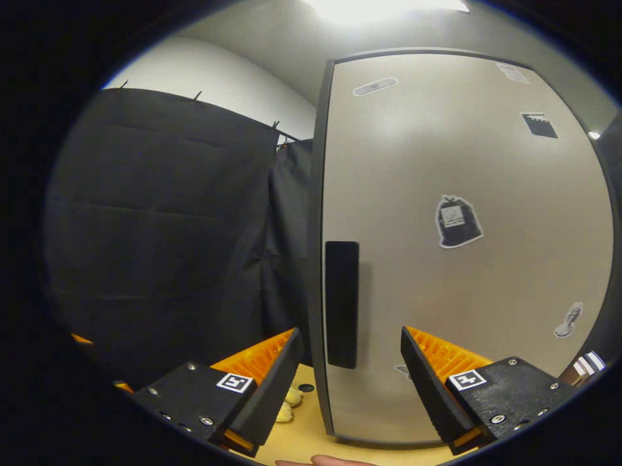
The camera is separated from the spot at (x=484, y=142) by 13 centimeters.
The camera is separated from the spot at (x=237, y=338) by 77 centimeters.
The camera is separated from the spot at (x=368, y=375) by 18 centimeters.
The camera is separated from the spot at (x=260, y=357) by 10 centimeters.
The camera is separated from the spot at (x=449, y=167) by 15 centimeters.
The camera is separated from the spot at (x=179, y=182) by 72 centimeters.
